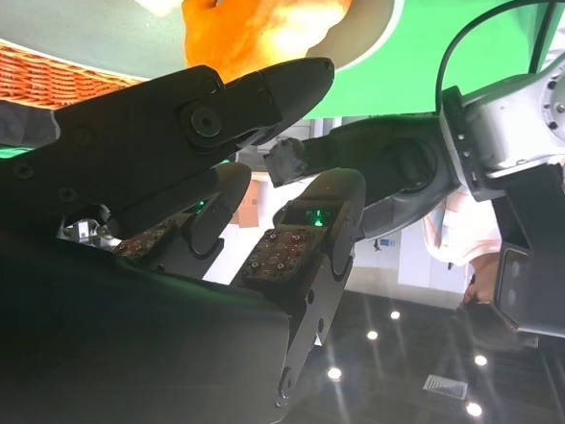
Q1. Need depth of the spot at (246, 226) from the camera. Give it in feet. Answer in a sentence.
A1. It's 8.1ft away.

Q2. checking depth order, the spot at (215, 96) or the spot at (526, 116) nearer the camera? Answer in a sentence.
A2. I'd say the spot at (215, 96).

Q3. how far away is the spot at (334, 355) from the camera in this shot
Give it in feet. Answer in a sentence.
A3. It's about 13.0ft away.

Q4. Find the distance between the spot at (560, 350) and the camera. Give it in feet. Tell me briefly.
A4. Maybe 11.7ft.

Q5. Say the depth of the spot at (367, 304). Give it in feet. Tell me briefly.
A5. About 14.9ft from the camera.

